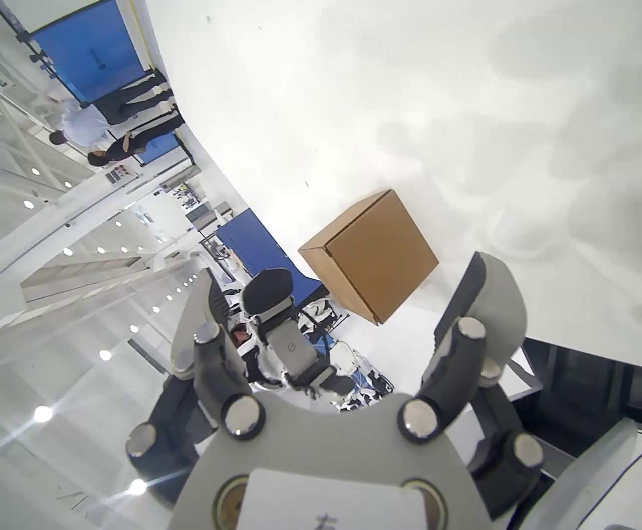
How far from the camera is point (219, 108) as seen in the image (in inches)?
15.56

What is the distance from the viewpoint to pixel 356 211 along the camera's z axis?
0.21m

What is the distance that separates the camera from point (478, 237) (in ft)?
0.55

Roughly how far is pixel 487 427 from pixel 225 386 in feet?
0.25

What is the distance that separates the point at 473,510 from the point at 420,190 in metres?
0.18

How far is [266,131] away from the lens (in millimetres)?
319

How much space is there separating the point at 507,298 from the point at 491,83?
0.326ft

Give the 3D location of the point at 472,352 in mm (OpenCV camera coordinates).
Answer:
(41, 28, 69)

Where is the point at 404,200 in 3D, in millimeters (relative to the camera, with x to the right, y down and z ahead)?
(63, -47, 201)

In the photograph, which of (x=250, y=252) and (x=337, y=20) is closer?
(x=337, y=20)

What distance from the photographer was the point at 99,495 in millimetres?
2472

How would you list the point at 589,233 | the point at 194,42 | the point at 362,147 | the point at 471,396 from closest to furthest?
the point at 471,396
the point at 589,233
the point at 362,147
the point at 194,42

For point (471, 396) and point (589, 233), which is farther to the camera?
point (589, 233)

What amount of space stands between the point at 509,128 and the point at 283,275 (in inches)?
8.45

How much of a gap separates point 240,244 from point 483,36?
134.4cm

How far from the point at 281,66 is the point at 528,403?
88.1 cm

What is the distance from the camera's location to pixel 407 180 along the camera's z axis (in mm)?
186

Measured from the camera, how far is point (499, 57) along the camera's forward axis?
0.10 metres

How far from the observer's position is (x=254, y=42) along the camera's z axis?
215 millimetres

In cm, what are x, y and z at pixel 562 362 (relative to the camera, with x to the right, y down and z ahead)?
(58.5, 26.6, 58.2)

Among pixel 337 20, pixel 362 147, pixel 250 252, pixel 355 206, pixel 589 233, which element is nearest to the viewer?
pixel 589 233

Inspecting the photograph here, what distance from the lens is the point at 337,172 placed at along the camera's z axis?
252 mm
